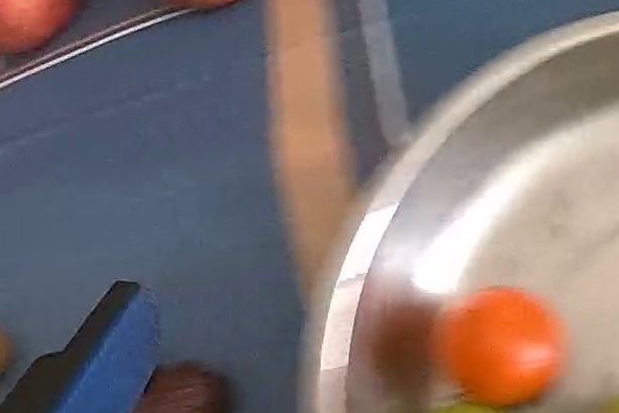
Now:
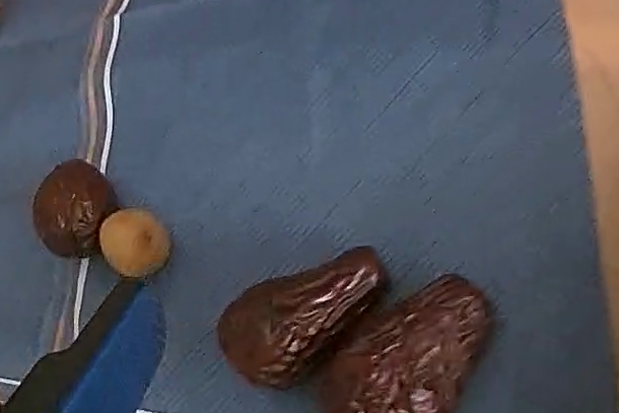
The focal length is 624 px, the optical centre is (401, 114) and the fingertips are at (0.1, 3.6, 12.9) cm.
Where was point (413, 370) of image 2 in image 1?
out of view
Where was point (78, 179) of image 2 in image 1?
out of view
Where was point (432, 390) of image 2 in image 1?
out of view
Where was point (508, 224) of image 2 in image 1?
[241, 315]
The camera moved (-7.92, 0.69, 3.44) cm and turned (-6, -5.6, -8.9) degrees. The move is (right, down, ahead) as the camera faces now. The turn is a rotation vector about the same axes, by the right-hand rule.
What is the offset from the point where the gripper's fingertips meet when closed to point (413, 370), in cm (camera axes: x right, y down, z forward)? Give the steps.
Match in image 1: out of view, so can't triangulate
Estimated depth ≈ 15.4 cm
Right of the camera ≈ 0.3 cm
Down from the camera ≈ 6.7 cm
Offset = (right, down, depth) - fingertips = (0.3, 6.7, 15.4) - (0.1, 3.6, 12.9) = (0.2, 3.1, 2.5) cm
Is that point where the fingertips would close? no
